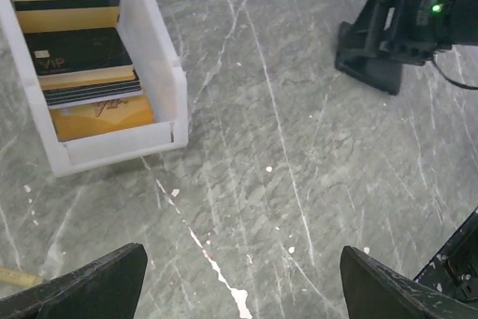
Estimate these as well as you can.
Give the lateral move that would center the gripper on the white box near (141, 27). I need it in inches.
left by 4.3 inches
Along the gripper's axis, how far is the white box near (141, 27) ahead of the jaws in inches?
10.2 inches
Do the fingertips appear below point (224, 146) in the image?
yes
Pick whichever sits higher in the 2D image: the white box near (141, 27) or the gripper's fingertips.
the white box near (141, 27)
